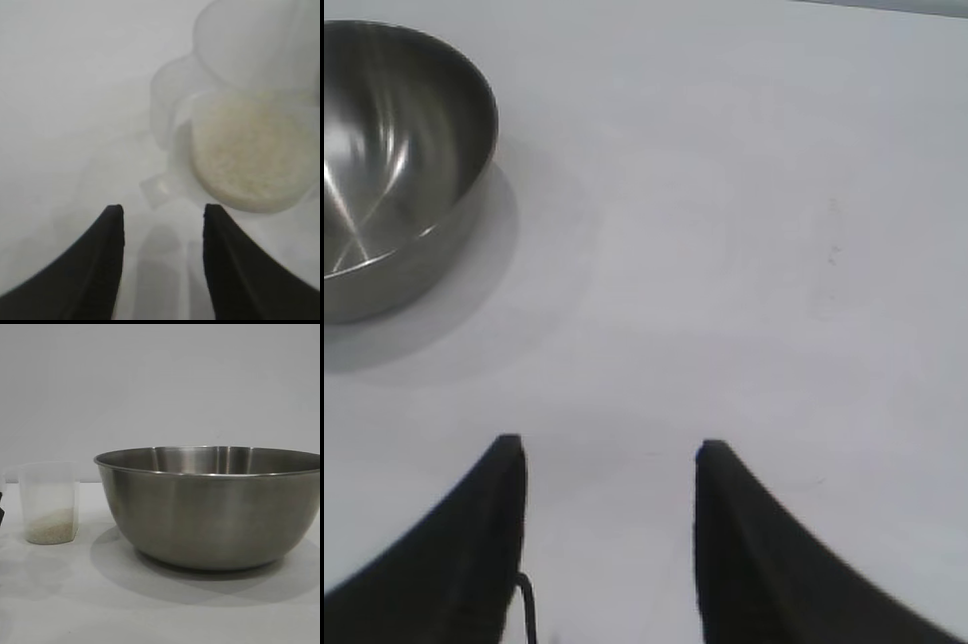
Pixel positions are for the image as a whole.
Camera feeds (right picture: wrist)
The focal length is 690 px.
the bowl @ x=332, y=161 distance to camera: 13.4 inches.
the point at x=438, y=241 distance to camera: 10.6 inches.
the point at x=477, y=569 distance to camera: 3.3 inches.
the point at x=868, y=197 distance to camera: 14.2 inches.
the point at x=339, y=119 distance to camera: 13.3 inches.
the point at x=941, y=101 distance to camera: 16.1 inches.
